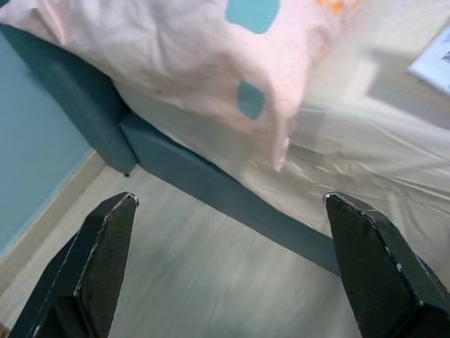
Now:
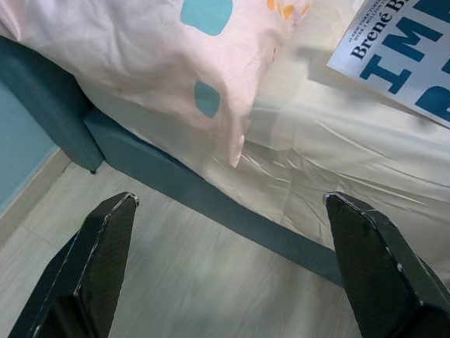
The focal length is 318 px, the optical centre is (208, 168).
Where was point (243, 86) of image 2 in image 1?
[290, 86]
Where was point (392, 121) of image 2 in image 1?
out of view
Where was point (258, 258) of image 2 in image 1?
[294, 267]
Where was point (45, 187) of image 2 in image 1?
[81, 189]
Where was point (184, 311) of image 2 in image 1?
[217, 319]
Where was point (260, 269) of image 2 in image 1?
[296, 278]
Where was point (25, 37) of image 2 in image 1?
[68, 42]
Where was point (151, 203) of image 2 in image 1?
[184, 208]
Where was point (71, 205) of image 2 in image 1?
hidden
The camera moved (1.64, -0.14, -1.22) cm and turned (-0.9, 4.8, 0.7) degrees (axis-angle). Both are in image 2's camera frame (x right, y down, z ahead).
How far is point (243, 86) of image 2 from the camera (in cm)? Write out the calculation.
Same point in image 1: (290, 86)
Lens distortion: small
Corrected for the turn = (290, 86) rotated by (0.9, -4.8, -0.7) degrees = (261, 81)
Parallax in x = 261 - 243 = 18 px
Pixels from centre = 261 - 208 = 53 px
Depth = (focal length × move right - pixels from centre × move ahead) / parallax = (318 × 1.64 - 53 × (-1.22)) / 18 = (521.52 - (-64.66)) / 18 = 586.18 / 18 = 32.6 cm
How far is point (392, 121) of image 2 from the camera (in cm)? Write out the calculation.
Same point in image 1: out of view, so can't triangulate
Estimated depth ≈ 31.6 cm
